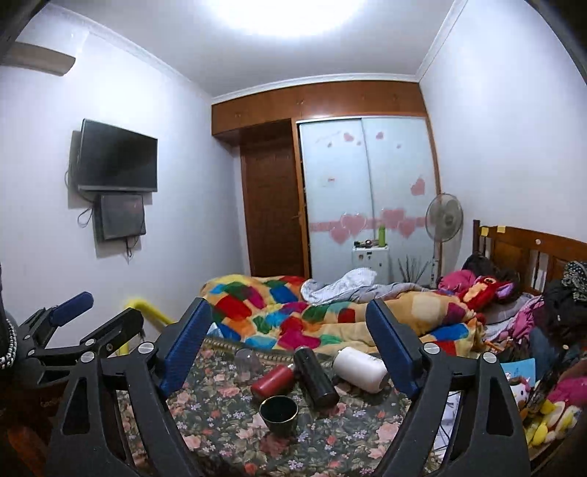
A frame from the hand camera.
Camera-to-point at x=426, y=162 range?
1.99 meters
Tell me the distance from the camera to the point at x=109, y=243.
1.12 meters
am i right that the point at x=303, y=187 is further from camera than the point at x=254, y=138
No
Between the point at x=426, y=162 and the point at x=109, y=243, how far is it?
2.88 meters
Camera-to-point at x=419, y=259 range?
2.12 meters
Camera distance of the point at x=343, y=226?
2.30 meters
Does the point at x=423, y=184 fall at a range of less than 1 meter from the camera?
No
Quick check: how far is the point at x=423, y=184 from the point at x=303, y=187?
1.30 meters
